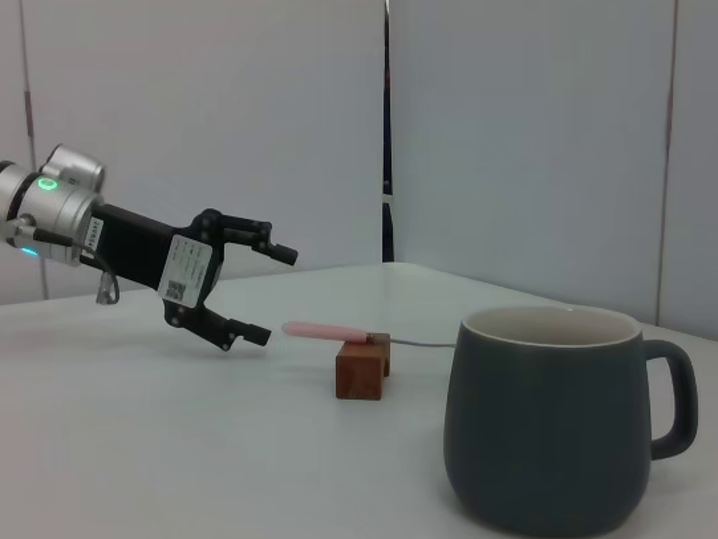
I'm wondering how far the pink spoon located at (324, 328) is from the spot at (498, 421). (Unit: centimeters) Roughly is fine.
23

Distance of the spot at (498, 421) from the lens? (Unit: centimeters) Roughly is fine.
34

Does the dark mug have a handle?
Yes, it does.

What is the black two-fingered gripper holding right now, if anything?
Nothing, it's empty.

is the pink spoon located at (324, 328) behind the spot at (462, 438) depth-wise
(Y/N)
Y

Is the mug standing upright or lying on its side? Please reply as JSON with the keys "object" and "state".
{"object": "mug", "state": "upright"}

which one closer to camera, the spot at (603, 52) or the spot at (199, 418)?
spot at (199, 418)

